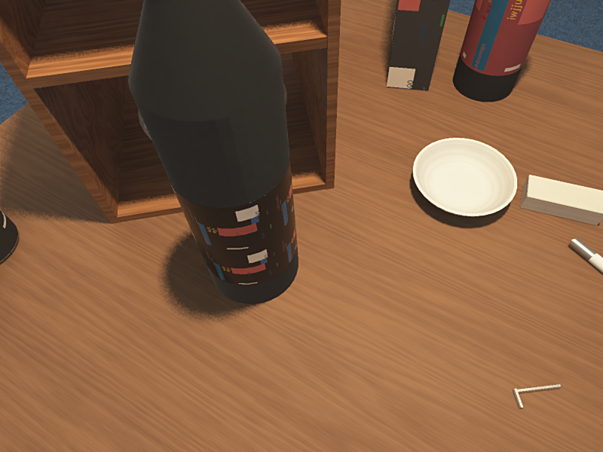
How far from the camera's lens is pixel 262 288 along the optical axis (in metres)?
0.406

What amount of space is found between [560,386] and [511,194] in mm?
186

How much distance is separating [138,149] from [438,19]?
373 mm

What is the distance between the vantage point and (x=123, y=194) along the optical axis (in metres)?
0.498

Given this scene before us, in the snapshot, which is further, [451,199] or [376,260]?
[451,199]

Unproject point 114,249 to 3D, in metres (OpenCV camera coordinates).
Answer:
(-0.194, 0.025, 0.469)

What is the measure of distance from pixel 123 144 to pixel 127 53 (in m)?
0.214

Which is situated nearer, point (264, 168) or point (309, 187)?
point (264, 168)

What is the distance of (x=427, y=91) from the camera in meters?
0.586

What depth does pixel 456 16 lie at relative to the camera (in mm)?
675

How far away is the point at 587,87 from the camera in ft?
1.899

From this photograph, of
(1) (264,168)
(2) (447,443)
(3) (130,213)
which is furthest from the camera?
(3) (130,213)

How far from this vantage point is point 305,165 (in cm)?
51.2

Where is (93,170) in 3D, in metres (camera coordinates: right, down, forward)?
(-0.199, -0.053, 0.434)

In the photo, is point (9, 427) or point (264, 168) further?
point (9, 427)

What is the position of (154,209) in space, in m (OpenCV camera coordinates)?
(-0.157, -0.017, 0.485)

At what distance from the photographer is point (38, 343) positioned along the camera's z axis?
1.366ft

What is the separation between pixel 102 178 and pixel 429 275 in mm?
338

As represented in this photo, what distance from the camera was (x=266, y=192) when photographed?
30.5cm

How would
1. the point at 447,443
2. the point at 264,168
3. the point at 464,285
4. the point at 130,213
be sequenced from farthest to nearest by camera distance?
the point at 130,213, the point at 464,285, the point at 447,443, the point at 264,168

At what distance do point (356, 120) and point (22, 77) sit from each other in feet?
1.170

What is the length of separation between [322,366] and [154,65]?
0.278m

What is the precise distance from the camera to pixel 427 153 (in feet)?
1.646
